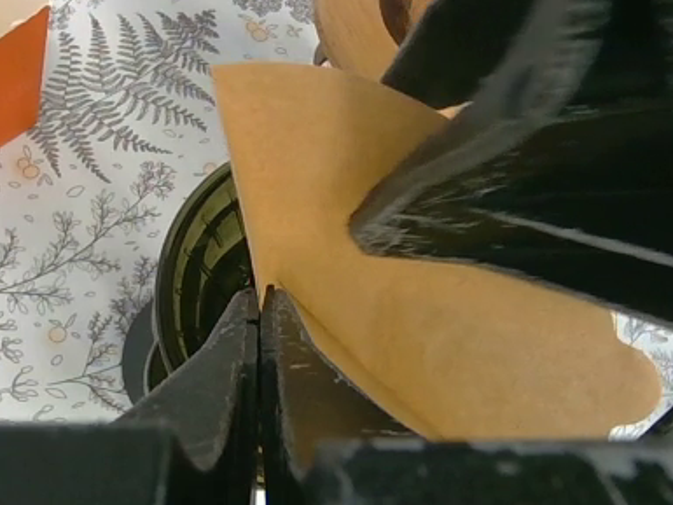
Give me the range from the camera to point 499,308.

7.0 inches or so.

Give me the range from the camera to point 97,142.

15.5 inches or so.

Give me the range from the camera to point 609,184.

5.0 inches or so.

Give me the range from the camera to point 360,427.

3.2 inches or so.

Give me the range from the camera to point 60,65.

15.5 inches or so.

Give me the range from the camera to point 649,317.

5.5 inches or so.

